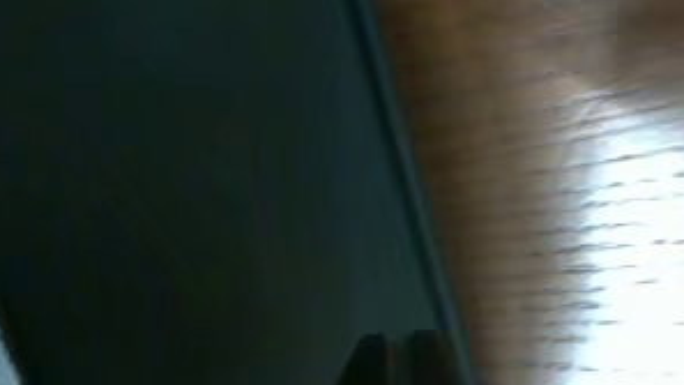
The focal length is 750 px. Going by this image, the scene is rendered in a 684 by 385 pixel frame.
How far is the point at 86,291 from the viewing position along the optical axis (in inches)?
3.65

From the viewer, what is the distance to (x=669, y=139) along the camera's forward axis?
11.5 cm

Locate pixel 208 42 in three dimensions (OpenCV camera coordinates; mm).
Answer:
(-19, -22, 109)

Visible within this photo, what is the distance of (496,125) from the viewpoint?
0.432 feet

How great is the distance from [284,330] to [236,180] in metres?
0.02

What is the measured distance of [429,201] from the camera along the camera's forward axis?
145 mm

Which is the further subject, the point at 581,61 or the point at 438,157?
the point at 438,157

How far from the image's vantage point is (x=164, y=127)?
0.10m

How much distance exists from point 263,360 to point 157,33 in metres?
0.05

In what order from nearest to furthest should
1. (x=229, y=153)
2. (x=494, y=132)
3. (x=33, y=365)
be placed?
(x=33, y=365) < (x=229, y=153) < (x=494, y=132)

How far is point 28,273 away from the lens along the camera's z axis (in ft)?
0.29

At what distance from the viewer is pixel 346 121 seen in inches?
5.18

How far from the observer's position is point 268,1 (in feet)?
0.39

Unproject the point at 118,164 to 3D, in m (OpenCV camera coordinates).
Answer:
(-0.028, -0.004, 0.097)

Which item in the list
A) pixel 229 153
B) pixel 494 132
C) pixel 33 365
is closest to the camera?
pixel 33 365

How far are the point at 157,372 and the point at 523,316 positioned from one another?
0.07 meters

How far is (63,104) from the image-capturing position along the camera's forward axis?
9.1cm

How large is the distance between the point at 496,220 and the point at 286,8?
0.180 ft

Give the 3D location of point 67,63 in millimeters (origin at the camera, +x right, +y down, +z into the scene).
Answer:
(-33, -16, 92)

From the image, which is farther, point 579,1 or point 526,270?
point 526,270

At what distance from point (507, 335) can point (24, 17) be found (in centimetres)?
10.4

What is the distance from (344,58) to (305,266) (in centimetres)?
3.7

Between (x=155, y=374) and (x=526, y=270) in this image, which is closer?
(x=155, y=374)
